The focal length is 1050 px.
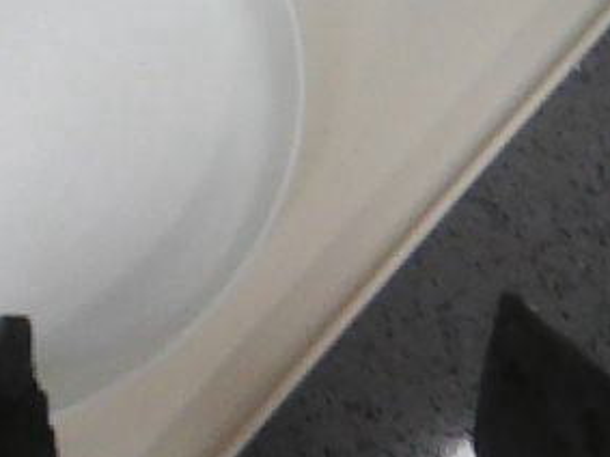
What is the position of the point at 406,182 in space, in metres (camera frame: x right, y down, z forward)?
(0.028, -0.013, 0.289)

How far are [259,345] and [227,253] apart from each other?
0.025 m

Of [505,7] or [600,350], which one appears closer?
[600,350]

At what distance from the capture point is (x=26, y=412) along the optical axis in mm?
106

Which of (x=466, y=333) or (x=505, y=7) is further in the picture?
(x=505, y=7)

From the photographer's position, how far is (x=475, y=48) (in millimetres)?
299

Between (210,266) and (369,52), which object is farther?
(369,52)

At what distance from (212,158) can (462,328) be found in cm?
8.1

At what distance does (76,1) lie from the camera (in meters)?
0.297

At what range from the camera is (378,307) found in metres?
0.283

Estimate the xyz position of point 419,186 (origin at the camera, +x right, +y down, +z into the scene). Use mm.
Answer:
(31, -12, 288)

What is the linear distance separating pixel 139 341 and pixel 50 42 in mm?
90

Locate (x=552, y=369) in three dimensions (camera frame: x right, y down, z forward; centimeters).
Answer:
(2.3, 1.3, 10.2)

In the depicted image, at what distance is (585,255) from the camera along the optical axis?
288 mm

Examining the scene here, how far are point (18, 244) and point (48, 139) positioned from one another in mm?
30

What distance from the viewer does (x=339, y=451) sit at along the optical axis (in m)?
0.274

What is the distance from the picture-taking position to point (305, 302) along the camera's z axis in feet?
0.917

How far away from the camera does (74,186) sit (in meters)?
0.284

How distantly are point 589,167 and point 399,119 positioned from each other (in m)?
0.054

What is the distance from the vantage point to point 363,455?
10.78 inches

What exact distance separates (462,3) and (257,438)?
0.442 feet
